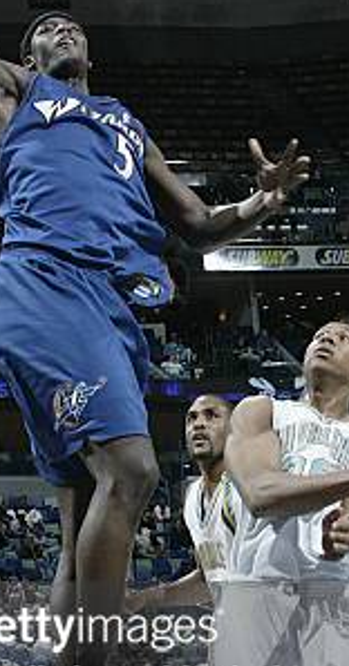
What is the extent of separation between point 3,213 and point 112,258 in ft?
1.19

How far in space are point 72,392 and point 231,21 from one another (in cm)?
3105

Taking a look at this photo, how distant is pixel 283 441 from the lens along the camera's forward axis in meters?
5.58

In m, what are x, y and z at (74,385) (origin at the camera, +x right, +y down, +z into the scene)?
(-0.24, 0.13, 3.93)

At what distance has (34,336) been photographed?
13.1 ft

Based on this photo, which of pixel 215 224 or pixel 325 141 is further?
pixel 325 141

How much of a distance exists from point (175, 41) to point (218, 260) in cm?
655

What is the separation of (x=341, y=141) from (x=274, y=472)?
27.9 meters

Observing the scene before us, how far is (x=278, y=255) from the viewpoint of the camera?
2942 centimetres

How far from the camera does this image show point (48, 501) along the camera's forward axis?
24337mm

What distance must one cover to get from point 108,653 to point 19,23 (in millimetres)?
29749

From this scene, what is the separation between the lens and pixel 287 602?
5405mm

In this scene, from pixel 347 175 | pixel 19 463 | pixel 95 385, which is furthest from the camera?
pixel 347 175

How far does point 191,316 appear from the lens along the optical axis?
31918 millimetres

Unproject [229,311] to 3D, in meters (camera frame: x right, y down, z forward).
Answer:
(1.06, -0.41, 31.75)

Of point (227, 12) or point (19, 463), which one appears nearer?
point (19, 463)

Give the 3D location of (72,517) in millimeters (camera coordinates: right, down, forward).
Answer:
(-259, 469, 4129)

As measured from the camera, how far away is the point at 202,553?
6.40 meters

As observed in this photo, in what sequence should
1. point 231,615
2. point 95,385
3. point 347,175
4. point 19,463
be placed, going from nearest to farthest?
point 95,385, point 231,615, point 19,463, point 347,175

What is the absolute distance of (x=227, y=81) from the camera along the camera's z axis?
33.3 metres

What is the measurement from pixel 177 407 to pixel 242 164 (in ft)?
17.8

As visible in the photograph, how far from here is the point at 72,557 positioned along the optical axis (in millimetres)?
4151

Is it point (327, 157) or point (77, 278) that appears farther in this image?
point (327, 157)
